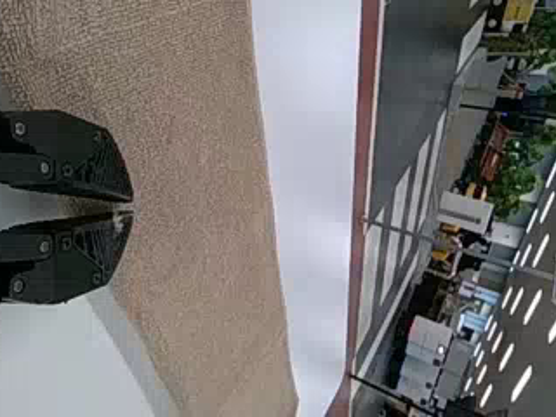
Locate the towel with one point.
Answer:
[195,209]

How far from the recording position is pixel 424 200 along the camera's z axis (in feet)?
22.069

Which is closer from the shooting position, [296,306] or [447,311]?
[296,306]

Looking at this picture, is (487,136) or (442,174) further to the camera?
(487,136)

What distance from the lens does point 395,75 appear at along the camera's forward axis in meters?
3.456

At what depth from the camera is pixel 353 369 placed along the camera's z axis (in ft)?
18.121

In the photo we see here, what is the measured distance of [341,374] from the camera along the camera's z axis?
0.857 metres

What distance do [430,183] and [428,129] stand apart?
4.895ft

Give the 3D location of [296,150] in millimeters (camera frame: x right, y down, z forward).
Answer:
(19, -62, 400)

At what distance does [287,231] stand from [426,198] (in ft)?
22.461

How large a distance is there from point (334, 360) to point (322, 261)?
31.3 cm

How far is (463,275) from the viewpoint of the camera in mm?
10570

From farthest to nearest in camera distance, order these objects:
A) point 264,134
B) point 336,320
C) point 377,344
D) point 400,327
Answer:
1. point 400,327
2. point 377,344
3. point 336,320
4. point 264,134

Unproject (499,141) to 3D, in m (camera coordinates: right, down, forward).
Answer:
(6.780, -2.055, 11.809)

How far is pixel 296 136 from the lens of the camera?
39.2 centimetres

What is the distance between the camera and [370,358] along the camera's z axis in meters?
6.591

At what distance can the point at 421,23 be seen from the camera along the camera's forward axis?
3.728 m

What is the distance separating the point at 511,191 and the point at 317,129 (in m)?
11.325
